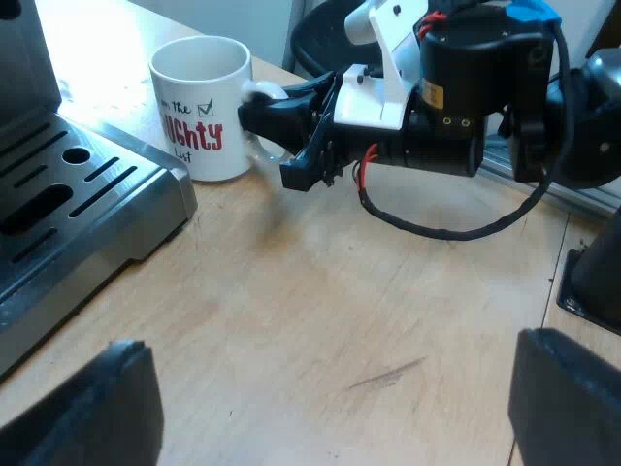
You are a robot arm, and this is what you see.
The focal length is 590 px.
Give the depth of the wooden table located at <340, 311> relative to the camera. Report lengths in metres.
0.450 metres
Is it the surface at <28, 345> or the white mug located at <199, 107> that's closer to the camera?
the surface at <28, 345>
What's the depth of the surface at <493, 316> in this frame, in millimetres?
477 millimetres
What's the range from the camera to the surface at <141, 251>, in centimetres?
42.7 centimetres
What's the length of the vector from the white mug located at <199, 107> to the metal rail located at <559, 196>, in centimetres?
36.4 centimetres
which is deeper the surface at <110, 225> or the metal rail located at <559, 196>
the metal rail located at <559, 196>
